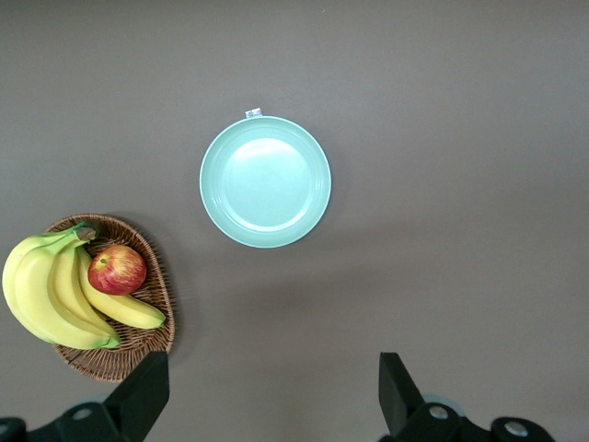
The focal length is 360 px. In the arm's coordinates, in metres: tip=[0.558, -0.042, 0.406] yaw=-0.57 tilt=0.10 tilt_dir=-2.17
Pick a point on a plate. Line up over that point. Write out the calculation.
Plate: pixel (264, 169)
Where the gripper would land: (291, 217)
Offset right in the image ~ -0.040 m
Offset up in the image ~ 0.074 m
Image right, in the arm's axes = (cos(yaw), sin(yaw)) = (cos(-0.57), sin(-0.57)) = (0.842, -0.540)
Image up, in the arm's axes = (-sin(yaw), cos(yaw)) = (0.540, 0.842)
Move = offset right * image right + offset up * image up = -0.040 * (0.842, -0.540) + 0.074 * (0.540, 0.842) = (0.006, 0.084) m
New position = tip + move = (0.558, -0.042) + (0.006, 0.084) = (0.564, 0.042) m
Distance to move = sqrt(0.006**2 + 0.084**2) = 0.084 m
Lined up before moving (within 0.02 m)? 0.084 >= 0.02, so no
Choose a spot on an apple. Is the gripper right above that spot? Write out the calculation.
Apple: pixel (117, 272)
Where the gripper would land: (291, 217)
Offset right in the image ~ -0.250 m
Offset up in the image ~ -0.064 m
Image right, in the arm's axes = (cos(yaw), sin(yaw)) = (cos(-0.57), sin(-0.57)) = (0.842, -0.540)
Image up, in the arm's axes = (-sin(yaw), cos(yaw)) = (0.540, 0.842)
Move = offset right * image right + offset up * image up = -0.250 * (0.842, -0.540) + (-0.064) * (0.540, 0.842) = (-0.245, 0.081) m
New position = tip + move = (0.558, -0.042) + (-0.245, 0.081) = (0.313, 0.039) m
Distance to move = sqrt((-0.245)**2 + 0.081**2) = 0.258 m
Lined up (within 0.02 m)? 0.258 >= 0.02, so no
